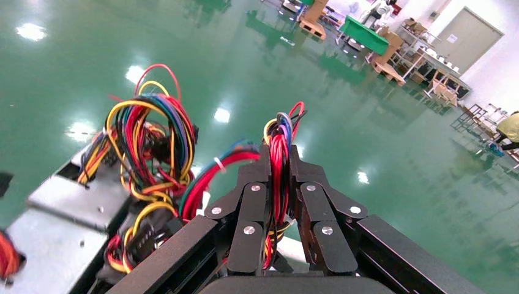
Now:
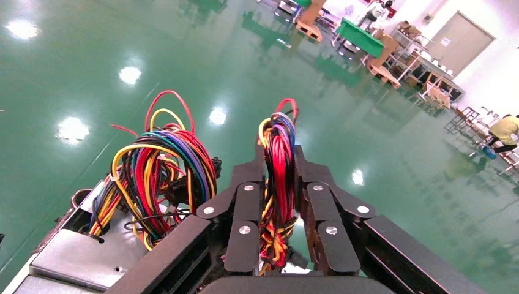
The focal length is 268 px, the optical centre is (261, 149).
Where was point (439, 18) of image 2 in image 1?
[446, 14]
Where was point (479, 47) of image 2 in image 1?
[487, 44]
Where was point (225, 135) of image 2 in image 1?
[228, 132]
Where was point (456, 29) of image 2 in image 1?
[463, 25]
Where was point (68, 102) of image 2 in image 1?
[74, 99]
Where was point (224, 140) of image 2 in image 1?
[227, 137]
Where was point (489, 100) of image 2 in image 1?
[497, 97]
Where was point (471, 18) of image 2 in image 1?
[478, 14]
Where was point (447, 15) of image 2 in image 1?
[453, 11]
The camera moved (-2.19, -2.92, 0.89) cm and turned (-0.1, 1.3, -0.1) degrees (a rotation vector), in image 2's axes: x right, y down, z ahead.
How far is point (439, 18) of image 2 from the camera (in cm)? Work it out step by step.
Match in image 1: (446, 14)
Lens distortion: small
Corrected for the turn = (446, 14) rotated by (0.1, -1.3, 0.1) degrees = (438, 16)
Shift in y = 16 - 18 = -2 px, too small to triangulate
Depth by eye ≈ 500.1 cm
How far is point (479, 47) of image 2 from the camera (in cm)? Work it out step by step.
Match in image 1: (487, 44)
Lens distortion: small
Corrected for the turn = (487, 44) rotated by (0.1, -1.3, 0.1) degrees = (477, 46)
Shift in x = 477 - 479 = -2 px, too small to triangulate
Depth by eye ≈ 498.1 cm
